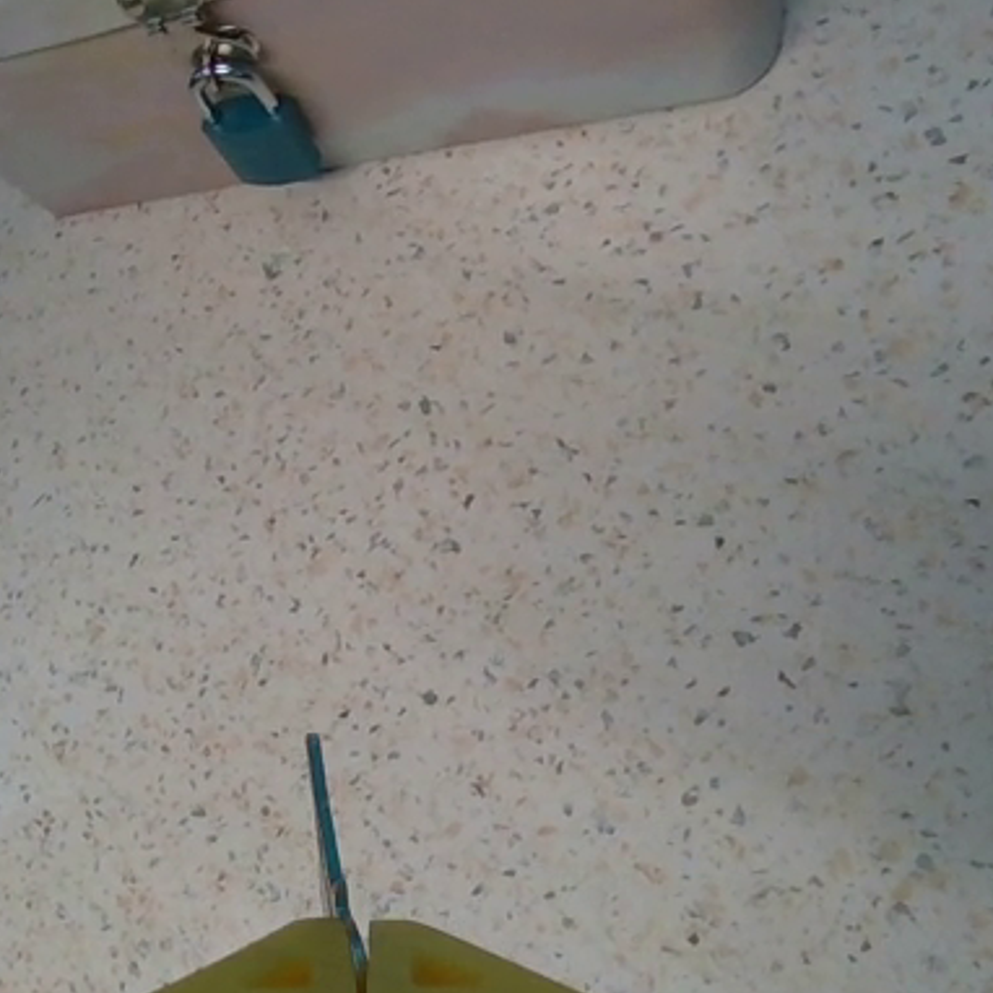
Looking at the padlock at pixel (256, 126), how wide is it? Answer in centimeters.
That'd be about 2.3 centimeters.
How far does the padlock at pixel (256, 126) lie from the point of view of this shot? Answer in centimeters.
The camera is 25.7 centimeters from the padlock at pixel (256, 126).
